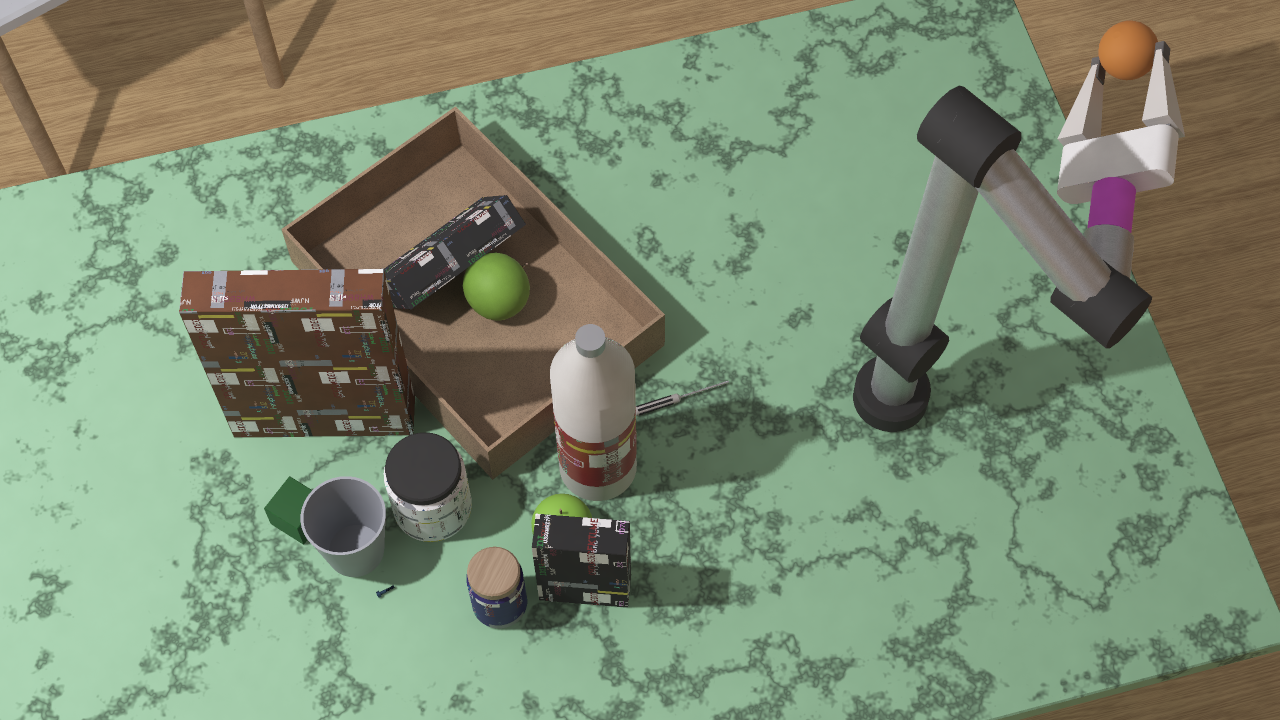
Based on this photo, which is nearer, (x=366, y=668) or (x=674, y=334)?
(x=366, y=668)

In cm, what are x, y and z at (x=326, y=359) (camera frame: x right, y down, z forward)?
(-33.2, -0.1, 212.9)

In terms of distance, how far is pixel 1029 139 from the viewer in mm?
2479

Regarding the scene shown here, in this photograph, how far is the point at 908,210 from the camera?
2.43 metres

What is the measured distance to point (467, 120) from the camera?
7.898 ft

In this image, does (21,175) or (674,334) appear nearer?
(674,334)

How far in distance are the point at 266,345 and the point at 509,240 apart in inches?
16.24

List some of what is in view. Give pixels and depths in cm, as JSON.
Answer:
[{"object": "box", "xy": [582, 560], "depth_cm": 208.9}]

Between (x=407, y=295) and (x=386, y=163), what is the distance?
19.3 cm

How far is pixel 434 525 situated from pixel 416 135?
0.49 metres

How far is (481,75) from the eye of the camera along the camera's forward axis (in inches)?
128.88

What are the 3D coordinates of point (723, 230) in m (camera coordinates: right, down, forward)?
(0.101, -0.156, 2.422)

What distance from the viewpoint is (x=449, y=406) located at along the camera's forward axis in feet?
7.33

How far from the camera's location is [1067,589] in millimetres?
2209

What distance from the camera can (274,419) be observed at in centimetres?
225.8

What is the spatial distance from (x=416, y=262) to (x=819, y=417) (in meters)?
0.49

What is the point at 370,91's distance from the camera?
326.1 cm

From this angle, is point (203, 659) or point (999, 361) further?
point (999, 361)
